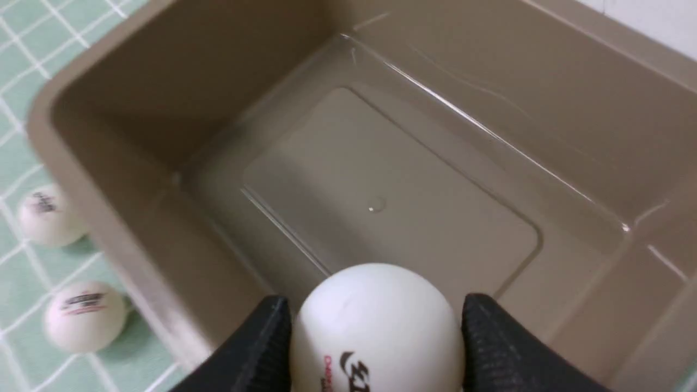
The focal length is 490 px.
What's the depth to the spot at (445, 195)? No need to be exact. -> Somewhere near 12 inches.
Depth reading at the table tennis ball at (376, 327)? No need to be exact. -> The camera is 4 inches from the table tennis ball at (376, 327).
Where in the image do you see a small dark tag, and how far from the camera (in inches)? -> This image doesn't seem to have a small dark tag in it.
